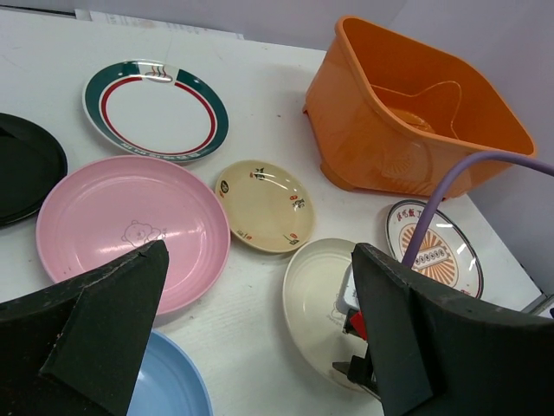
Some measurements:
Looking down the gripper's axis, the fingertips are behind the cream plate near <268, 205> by 23.6 centimeters.
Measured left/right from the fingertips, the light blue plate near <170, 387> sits 8.9 centimeters left.
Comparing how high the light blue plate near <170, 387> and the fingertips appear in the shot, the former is lower.
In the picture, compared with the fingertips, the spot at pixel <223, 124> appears higher.
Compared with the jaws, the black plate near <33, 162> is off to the left.
